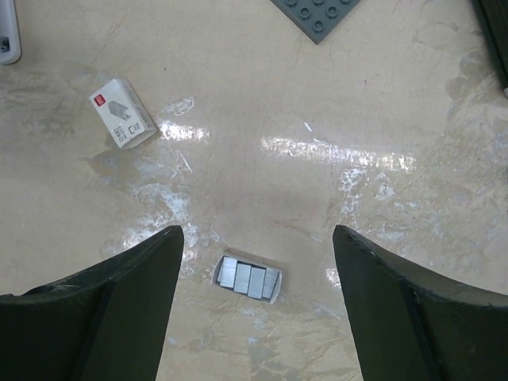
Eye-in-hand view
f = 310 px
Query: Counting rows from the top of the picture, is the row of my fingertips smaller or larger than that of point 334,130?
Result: Larger.
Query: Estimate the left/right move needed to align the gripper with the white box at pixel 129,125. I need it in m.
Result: Left 0.112 metres.
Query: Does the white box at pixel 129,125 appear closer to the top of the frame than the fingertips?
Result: Yes.
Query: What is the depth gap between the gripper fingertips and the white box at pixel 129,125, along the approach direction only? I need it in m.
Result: 0.137 metres.
